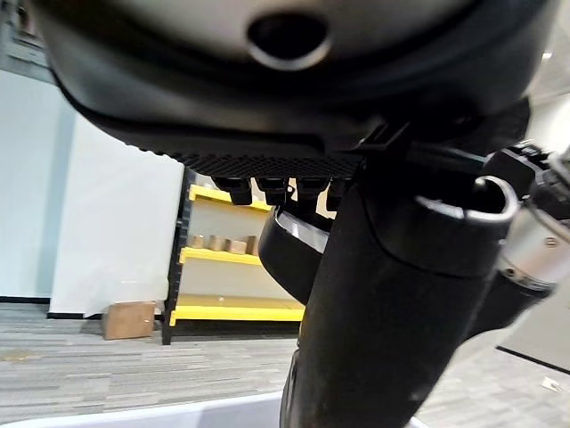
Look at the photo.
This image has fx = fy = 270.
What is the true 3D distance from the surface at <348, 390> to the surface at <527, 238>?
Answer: 13.4 centimetres
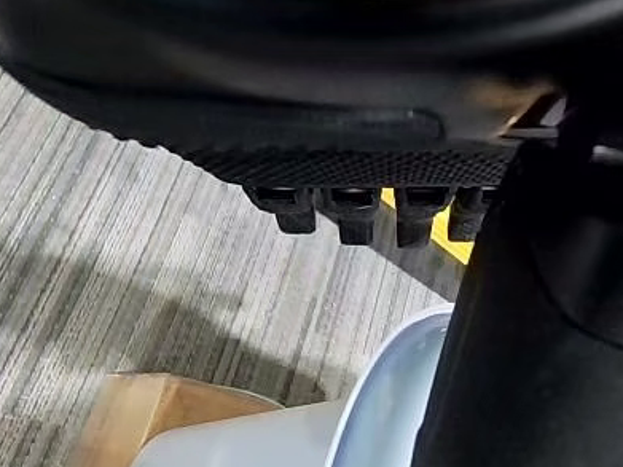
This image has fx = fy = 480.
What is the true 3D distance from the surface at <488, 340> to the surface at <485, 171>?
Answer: 3.4 centimetres
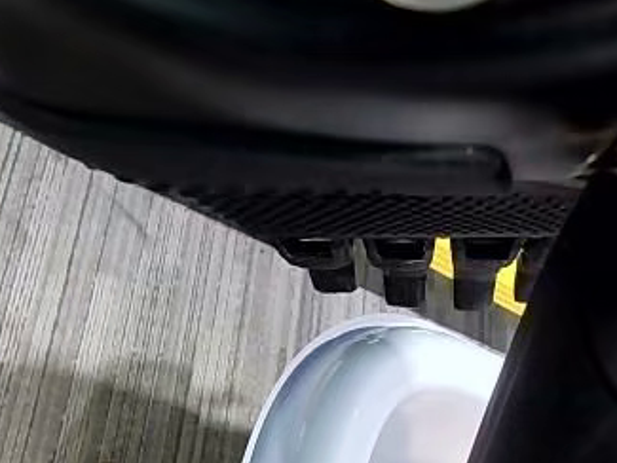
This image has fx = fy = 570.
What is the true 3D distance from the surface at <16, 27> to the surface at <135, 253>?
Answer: 58.8 centimetres
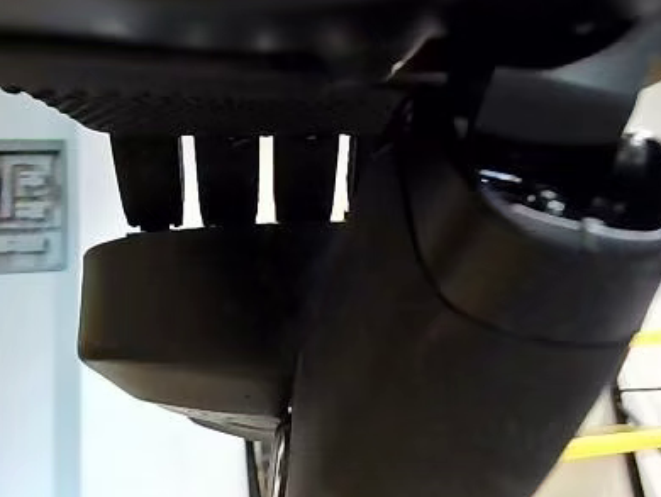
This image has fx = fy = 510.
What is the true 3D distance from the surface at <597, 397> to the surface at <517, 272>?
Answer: 2.8 centimetres
